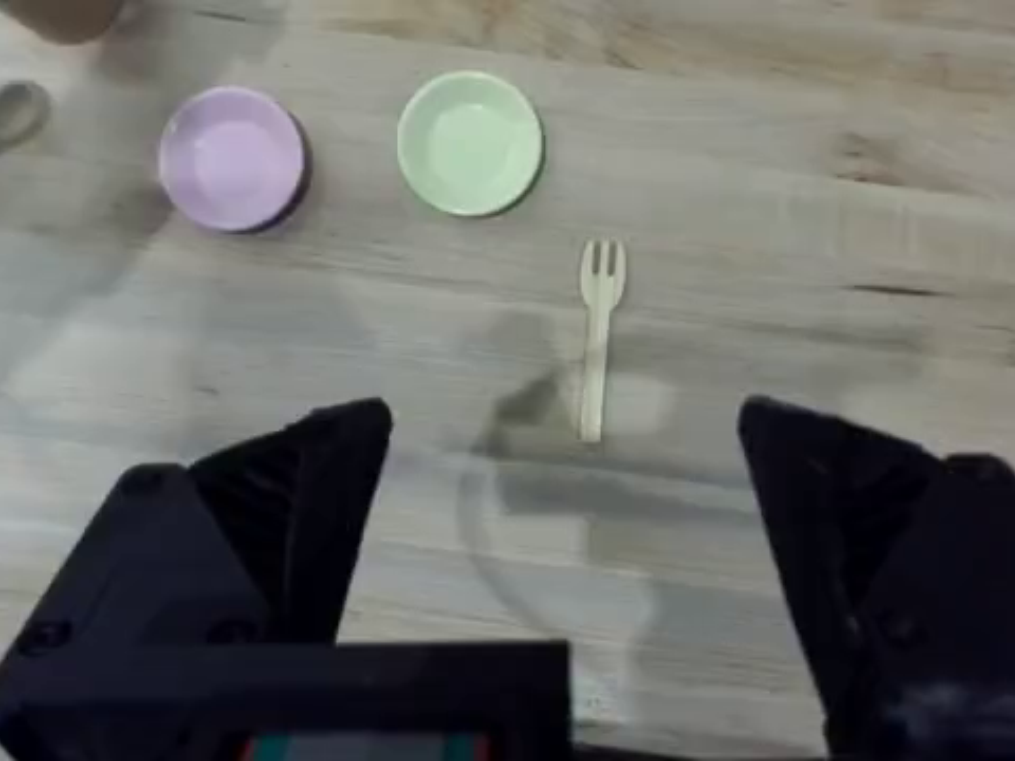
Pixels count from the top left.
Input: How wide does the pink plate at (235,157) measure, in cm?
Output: I'd estimate 8.5 cm.
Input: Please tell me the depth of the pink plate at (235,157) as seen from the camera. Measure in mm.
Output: That's 430 mm.
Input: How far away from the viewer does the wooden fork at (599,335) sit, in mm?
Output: The camera is 430 mm from the wooden fork at (599,335).
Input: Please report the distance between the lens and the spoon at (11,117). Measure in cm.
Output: 43.6 cm or so.
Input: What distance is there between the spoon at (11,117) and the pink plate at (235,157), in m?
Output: That's roughly 0.132 m.
